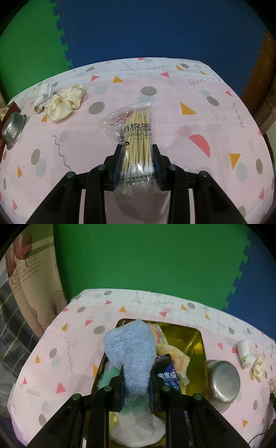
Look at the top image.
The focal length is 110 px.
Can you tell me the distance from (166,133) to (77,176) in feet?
0.384

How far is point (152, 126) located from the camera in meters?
0.148

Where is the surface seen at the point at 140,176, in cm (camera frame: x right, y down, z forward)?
(0.4, 4.9, 8.0)

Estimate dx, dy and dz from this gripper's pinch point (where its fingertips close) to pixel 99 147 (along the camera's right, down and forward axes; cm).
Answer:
(-4.9, 0.2, 0.2)

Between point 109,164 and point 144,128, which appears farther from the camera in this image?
point 144,128

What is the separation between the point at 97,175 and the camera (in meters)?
0.066

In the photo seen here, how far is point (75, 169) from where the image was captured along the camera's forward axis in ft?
0.363

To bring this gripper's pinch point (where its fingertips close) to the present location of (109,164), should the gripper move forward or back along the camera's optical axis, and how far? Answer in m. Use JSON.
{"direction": "back", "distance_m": 0.047}

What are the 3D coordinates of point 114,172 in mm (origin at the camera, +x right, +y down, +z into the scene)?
(-17, 41, 73)

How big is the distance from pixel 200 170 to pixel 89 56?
0.451 m

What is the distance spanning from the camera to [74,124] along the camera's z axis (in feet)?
0.519

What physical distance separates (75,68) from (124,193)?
457 millimetres

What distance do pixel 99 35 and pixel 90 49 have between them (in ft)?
0.217

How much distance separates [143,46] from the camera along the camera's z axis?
1.015 ft

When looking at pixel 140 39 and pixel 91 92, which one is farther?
pixel 140 39

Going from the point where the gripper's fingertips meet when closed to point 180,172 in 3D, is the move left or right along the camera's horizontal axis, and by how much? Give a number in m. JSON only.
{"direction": "right", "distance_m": 0.034}

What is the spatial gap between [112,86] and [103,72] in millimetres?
93

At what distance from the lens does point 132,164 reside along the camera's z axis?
8.9 cm

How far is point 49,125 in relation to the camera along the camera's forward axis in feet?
0.523

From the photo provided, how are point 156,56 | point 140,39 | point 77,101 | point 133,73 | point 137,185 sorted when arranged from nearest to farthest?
point 137,185, point 77,101, point 133,73, point 140,39, point 156,56

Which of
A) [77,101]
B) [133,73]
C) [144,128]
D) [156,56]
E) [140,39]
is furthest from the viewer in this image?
[156,56]

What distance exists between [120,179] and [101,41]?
1.308 feet

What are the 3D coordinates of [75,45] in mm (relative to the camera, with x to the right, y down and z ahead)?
(-232, -278, 281)

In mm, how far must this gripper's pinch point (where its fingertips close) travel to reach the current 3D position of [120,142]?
23

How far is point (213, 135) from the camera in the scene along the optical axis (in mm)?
129

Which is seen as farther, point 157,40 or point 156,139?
point 157,40

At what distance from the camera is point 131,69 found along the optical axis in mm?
277
